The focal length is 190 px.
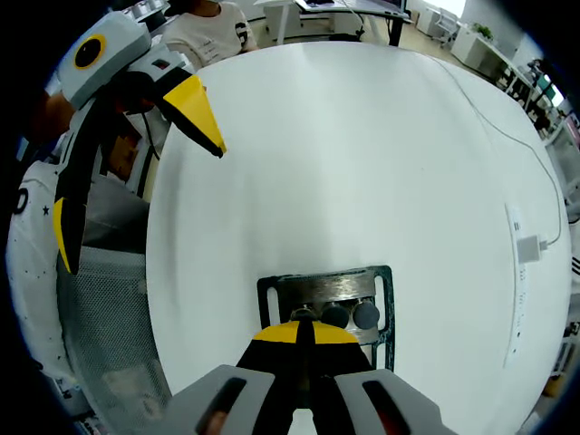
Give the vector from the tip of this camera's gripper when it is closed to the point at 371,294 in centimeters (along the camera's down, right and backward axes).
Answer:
(-1.1, 5.3, -1.3)

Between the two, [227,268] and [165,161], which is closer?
[227,268]

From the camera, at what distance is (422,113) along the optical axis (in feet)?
0.723

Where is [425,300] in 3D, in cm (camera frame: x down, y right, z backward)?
(7.9, 14.1, -17.1)

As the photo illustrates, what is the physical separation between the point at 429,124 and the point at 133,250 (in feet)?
1.640

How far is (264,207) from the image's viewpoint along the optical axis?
0.692 feet

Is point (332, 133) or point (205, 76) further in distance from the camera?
point (205, 76)

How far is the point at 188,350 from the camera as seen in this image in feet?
0.600

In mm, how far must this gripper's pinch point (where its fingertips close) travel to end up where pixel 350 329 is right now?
40

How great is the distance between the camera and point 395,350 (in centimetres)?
16.3

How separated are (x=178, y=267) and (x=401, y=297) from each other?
264 mm

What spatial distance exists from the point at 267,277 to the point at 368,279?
3.93 inches

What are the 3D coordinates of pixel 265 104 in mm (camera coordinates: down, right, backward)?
(-193, -52, -248)

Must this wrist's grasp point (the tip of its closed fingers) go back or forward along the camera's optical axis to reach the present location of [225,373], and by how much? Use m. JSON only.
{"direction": "back", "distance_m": 0.075}

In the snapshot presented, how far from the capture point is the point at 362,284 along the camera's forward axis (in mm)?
142

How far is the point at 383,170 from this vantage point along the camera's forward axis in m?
0.206

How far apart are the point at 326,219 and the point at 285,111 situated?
171 mm

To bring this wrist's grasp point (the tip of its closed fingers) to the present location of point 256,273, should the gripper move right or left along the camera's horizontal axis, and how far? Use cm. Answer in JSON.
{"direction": "left", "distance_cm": 4.9}

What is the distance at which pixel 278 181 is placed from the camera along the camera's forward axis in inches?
8.50

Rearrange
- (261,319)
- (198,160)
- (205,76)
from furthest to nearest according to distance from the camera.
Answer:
(205,76)
(198,160)
(261,319)

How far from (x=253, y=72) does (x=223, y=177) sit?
24.9 cm

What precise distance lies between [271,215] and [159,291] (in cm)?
19.0

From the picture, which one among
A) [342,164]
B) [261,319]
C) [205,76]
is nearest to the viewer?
[261,319]

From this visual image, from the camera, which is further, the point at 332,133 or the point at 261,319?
the point at 332,133

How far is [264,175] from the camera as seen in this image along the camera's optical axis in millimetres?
220

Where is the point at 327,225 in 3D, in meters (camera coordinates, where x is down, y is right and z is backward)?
(-0.005, 0.030, -0.200)

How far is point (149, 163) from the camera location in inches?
41.21
